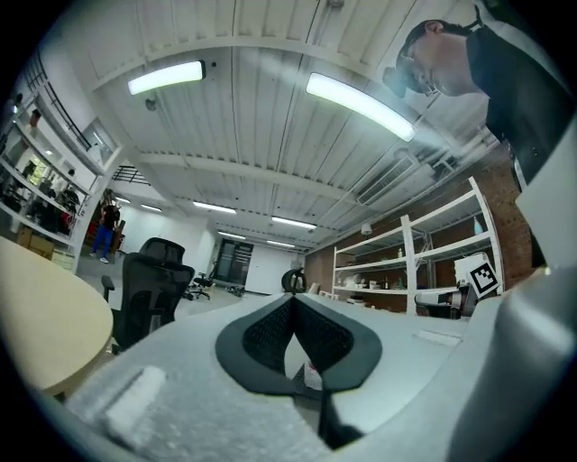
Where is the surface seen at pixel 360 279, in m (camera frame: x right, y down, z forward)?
(1.487, 1.127, 2.583)

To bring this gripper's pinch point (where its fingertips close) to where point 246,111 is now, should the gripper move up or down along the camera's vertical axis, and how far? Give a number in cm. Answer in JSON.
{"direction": "up", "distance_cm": 148.5}

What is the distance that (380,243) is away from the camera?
7.011ft

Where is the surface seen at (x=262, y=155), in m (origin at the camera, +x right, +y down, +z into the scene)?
(-0.436, -1.139, 2.036)

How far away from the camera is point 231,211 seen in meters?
3.155

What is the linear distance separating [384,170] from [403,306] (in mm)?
2246

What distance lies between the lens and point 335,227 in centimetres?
421.2

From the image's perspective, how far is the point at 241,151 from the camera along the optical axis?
197.5 cm

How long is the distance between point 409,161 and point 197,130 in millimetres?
3060

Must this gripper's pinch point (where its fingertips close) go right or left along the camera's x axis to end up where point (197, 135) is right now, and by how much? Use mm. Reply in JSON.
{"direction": "left", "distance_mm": 1465}

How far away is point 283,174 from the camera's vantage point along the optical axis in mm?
2308

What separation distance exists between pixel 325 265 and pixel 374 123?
4.405 m

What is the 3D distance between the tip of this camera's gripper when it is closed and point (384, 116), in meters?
1.578

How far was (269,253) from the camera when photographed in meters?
5.626

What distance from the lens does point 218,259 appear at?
16.463 feet

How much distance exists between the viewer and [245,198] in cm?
330.6

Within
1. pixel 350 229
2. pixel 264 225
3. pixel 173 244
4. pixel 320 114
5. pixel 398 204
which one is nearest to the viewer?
pixel 173 244

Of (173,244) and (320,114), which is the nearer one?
(173,244)

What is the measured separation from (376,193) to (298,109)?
1.725 m

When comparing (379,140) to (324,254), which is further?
(324,254)

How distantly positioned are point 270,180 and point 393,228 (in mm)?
2537

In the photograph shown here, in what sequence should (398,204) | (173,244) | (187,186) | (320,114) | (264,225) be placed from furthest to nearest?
1. (264,225)
2. (187,186)
3. (398,204)
4. (320,114)
5. (173,244)

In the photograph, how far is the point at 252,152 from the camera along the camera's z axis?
6.554 feet

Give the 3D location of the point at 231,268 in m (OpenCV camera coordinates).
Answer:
(-2.325, 1.688, 5.033)

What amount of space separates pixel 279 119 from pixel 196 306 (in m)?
3.932

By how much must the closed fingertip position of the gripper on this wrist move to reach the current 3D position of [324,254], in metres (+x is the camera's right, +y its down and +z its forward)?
(1.310, 1.056, 4.960)

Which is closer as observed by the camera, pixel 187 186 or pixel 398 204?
pixel 398 204
